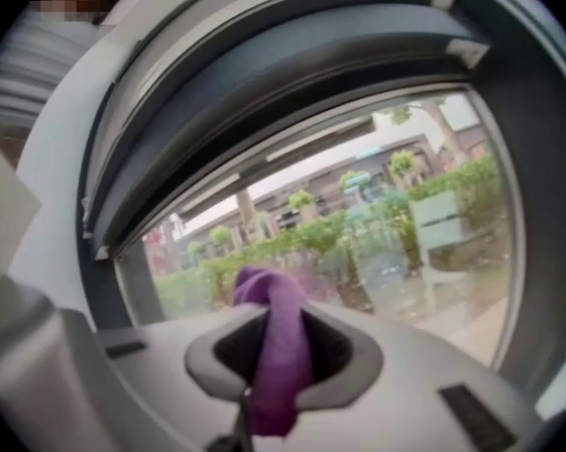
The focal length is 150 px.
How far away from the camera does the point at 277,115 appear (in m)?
0.124

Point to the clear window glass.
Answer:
[400,238]

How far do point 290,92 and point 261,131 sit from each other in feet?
0.153

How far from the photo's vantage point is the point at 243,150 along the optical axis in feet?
0.504

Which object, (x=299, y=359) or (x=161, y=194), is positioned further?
(x=161, y=194)

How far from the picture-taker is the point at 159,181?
0.516 ft

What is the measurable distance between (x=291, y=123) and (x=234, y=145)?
6.3 cm

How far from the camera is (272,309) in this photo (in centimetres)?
9.0

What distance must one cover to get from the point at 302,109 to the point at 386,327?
17.8 centimetres

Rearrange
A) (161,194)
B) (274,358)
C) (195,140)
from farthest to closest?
(161,194)
(195,140)
(274,358)

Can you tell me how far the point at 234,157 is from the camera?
0.518ft

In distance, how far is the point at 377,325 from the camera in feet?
0.195

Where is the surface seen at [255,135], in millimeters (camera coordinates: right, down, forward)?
(-28, -93, 139)

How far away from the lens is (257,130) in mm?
135

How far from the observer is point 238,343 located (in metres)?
0.064

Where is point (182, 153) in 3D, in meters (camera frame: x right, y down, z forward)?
(-0.107, -0.079, 0.135)

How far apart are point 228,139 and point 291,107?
6.9cm

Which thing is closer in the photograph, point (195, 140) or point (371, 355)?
point (371, 355)
